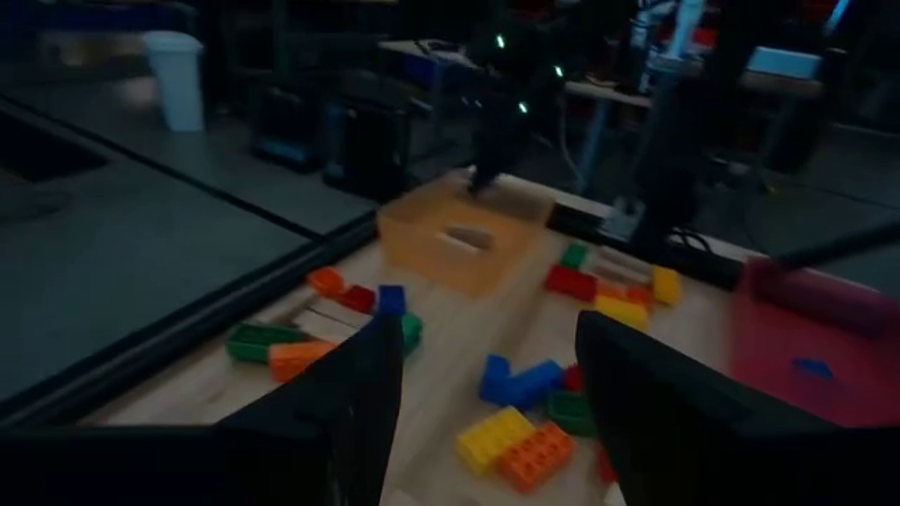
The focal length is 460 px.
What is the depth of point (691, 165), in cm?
66.0
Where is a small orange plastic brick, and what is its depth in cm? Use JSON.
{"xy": [326, 280], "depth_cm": 55.0}
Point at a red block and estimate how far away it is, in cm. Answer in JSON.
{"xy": [567, 281], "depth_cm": 62.6}
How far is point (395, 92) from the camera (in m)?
3.591
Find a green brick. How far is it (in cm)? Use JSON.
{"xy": [577, 252], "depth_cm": 69.8}
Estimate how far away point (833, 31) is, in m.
2.194
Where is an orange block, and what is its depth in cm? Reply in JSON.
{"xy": [539, 456], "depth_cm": 38.1}
